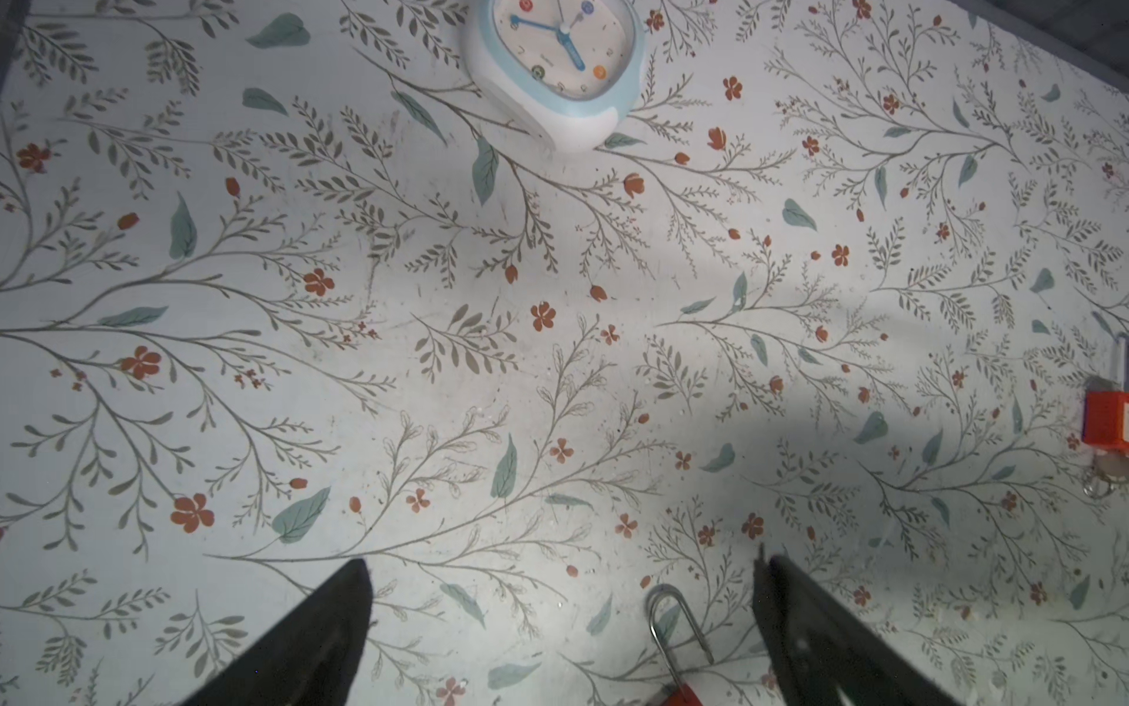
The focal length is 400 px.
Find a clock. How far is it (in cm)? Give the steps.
Pixel: (554, 55)
Edges: (470, 76), (641, 76)
Apparent span = 641 - 470 = 171 px
Actual span ~ 9.9 cm
Depth = focal length * actual span / apparent span = 400 * 9.9 / 171 = 23.2 cm
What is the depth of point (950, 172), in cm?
33.2
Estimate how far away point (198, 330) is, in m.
0.207
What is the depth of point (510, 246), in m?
0.246
